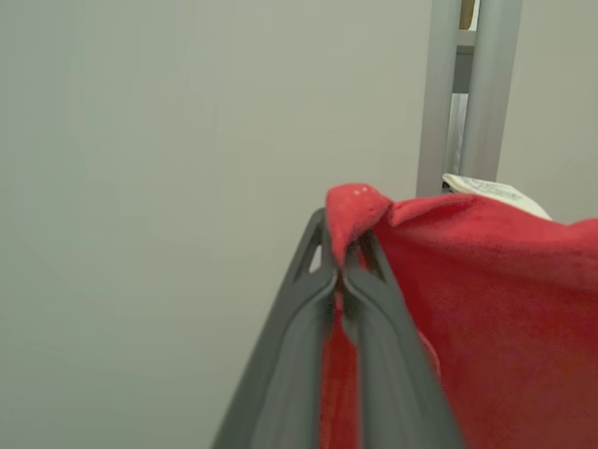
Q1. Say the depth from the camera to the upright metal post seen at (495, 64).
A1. 38.0 centimeters from the camera.

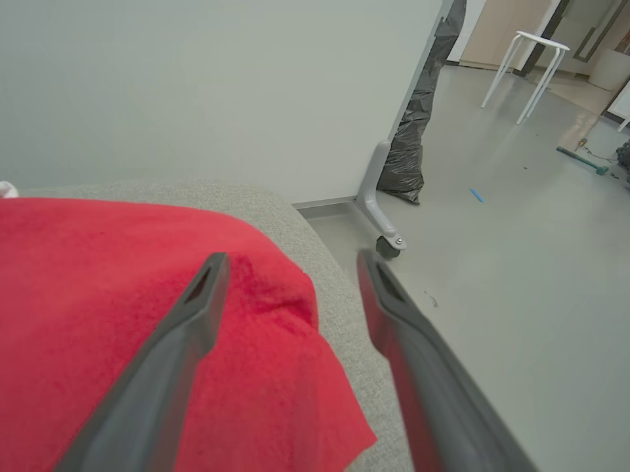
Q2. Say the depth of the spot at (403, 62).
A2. 66.5 centimeters from the camera.

